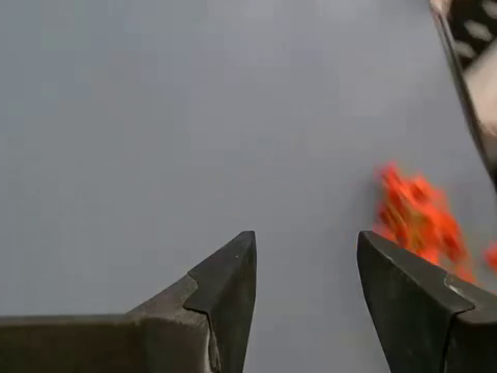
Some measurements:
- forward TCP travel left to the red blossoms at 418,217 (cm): 13
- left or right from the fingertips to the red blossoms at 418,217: right
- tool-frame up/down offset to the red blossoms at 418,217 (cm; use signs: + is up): -5
